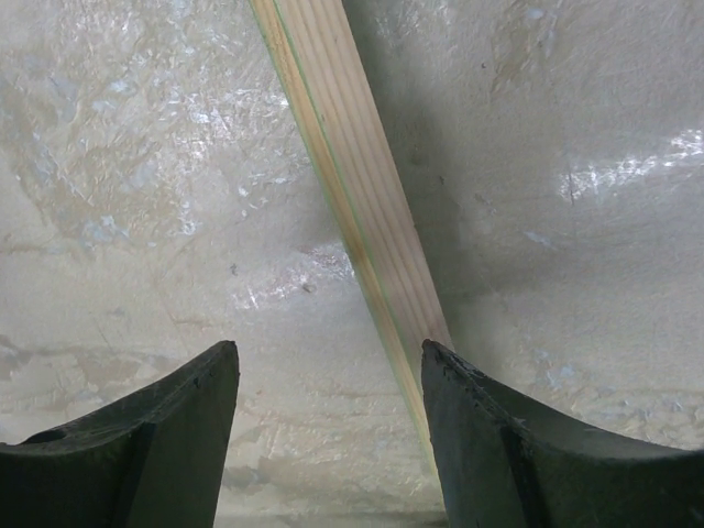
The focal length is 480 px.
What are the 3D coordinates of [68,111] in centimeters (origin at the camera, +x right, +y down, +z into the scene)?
(-10.3, -5.5, 16.9)

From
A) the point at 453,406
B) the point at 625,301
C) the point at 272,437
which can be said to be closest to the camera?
the point at 453,406

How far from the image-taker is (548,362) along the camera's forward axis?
0.17 m

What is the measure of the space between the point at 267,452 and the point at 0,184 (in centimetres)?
17.1

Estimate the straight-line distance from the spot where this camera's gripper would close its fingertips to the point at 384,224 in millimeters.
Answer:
44

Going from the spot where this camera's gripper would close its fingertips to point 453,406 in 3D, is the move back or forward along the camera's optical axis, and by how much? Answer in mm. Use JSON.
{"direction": "back", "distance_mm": 40}

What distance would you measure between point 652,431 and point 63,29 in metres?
0.25

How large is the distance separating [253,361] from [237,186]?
0.262 feet

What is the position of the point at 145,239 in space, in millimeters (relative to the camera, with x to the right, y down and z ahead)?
(-83, -10, 189)

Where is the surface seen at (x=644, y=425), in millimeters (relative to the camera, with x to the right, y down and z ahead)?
(104, 57, 172)

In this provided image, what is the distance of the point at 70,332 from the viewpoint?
22.9 centimetres

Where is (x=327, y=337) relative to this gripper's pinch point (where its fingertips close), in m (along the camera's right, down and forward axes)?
(-0.002, 0.001, 0.041)

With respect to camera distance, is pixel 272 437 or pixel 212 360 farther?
pixel 272 437

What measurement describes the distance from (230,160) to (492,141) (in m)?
0.09

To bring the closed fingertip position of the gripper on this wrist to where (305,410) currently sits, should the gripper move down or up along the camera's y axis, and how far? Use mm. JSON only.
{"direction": "down", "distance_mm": 38}

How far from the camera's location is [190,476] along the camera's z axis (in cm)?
9.5

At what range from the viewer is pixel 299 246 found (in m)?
0.17

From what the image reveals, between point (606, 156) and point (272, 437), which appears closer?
point (606, 156)

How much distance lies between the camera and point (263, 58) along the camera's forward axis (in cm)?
14.4

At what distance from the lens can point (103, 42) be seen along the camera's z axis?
153mm

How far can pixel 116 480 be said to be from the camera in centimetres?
6.3

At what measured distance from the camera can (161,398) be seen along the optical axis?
93 mm

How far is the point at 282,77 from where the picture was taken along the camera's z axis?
141 millimetres

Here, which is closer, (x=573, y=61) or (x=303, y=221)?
(x=573, y=61)

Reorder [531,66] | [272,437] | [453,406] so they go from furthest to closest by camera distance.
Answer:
[272,437], [531,66], [453,406]

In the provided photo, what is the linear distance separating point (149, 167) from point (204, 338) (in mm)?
77

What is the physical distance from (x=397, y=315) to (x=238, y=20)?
10.5 cm
